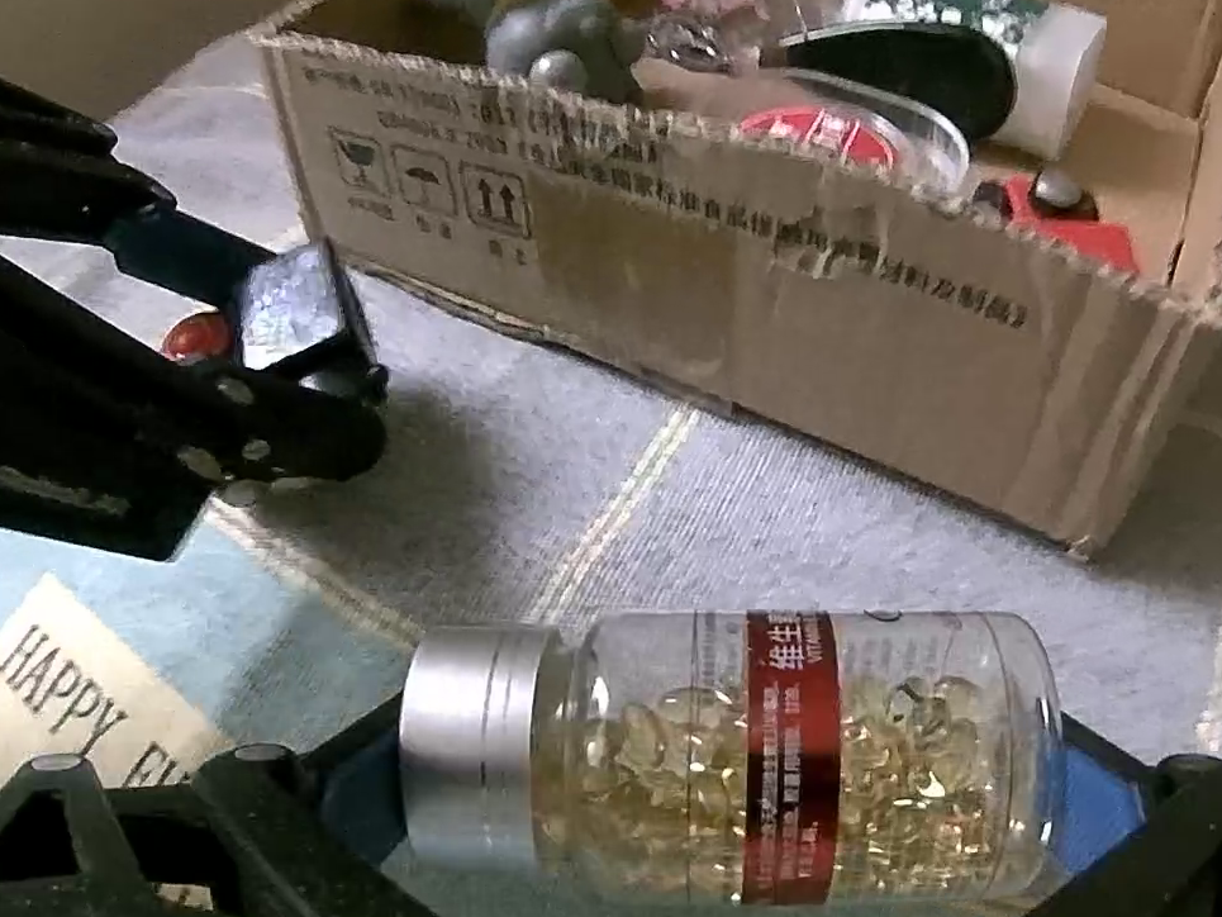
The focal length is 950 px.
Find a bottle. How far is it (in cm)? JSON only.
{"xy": [695, 756], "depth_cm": 10.8}
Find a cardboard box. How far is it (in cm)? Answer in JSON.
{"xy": [842, 304], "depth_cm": 19.2}
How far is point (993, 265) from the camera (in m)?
0.167
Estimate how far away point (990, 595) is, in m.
0.209
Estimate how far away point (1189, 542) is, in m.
0.221
